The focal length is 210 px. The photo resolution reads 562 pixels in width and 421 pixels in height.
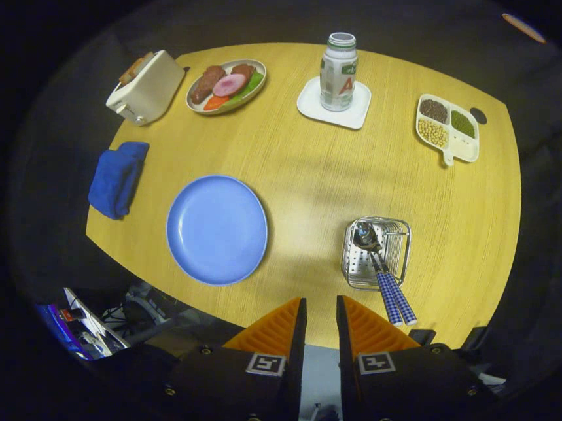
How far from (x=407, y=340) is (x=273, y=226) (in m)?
0.304

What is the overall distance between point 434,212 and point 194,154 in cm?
49.0

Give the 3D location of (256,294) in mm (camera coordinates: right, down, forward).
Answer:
(-48, 166, 348)

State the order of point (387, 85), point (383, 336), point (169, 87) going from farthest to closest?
point (169, 87), point (387, 85), point (383, 336)

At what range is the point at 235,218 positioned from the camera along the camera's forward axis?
372 mm

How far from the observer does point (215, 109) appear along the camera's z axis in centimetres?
39.7

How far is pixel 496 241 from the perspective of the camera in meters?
0.263

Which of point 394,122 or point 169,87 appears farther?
point 169,87

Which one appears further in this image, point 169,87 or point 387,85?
point 169,87

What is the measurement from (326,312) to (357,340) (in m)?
0.279

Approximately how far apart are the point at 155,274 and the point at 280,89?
21.15 inches

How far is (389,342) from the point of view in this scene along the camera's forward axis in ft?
0.224

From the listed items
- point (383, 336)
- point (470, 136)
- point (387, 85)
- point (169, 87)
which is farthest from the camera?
point (169, 87)

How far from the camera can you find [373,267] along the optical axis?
31.4 cm

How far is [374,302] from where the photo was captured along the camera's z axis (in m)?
0.308

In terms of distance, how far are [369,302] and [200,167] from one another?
0.433 metres

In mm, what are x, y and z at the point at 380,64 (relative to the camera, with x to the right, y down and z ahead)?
(221, -434, 376)

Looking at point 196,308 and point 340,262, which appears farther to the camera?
point 196,308

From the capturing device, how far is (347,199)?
0.343 meters

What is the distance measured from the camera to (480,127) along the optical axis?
29.7 cm

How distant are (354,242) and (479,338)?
1.397ft

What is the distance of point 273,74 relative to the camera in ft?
1.394

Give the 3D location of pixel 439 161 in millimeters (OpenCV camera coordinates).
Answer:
(292, -113, 315)
